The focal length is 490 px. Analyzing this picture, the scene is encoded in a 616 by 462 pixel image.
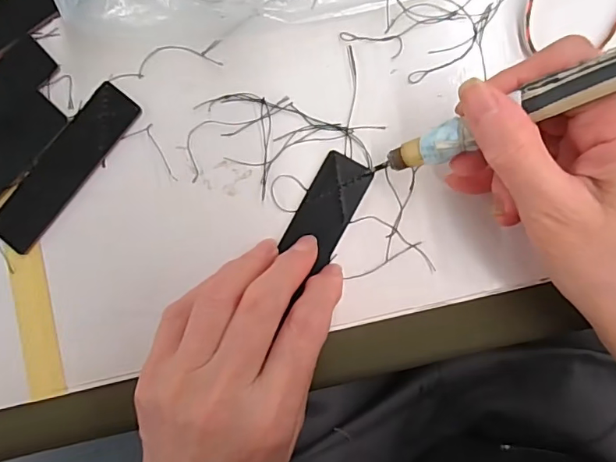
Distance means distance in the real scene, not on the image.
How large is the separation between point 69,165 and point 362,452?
25.0 cm

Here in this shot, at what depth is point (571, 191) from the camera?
0.169 meters

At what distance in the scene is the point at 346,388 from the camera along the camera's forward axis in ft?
1.108

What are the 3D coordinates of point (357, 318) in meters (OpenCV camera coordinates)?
(0.024, 0.041, 0.231)

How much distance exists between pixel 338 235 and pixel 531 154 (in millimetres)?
95

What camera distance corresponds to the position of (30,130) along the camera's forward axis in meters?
0.249

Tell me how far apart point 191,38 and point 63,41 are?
0.069m

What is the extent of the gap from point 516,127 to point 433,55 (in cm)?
8.0

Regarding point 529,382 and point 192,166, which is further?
point 529,382

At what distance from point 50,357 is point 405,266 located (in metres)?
0.178

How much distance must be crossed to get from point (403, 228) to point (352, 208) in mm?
26

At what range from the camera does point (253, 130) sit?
0.242m

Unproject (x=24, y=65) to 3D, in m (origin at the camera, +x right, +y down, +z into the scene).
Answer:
(-0.143, -0.084, 0.250)

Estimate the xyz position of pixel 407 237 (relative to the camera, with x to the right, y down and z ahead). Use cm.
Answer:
(4.8, 0.3, 23.1)

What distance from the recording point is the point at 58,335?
24.5 cm

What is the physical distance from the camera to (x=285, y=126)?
0.240m

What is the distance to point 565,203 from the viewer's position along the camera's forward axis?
0.168 m

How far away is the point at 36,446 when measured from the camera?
266 mm

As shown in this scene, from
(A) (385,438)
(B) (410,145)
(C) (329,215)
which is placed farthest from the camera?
(A) (385,438)

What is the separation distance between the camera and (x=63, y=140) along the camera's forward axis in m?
0.247

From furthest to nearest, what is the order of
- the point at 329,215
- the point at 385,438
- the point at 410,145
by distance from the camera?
the point at 385,438, the point at 329,215, the point at 410,145

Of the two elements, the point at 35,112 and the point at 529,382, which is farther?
the point at 529,382

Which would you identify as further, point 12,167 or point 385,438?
point 385,438
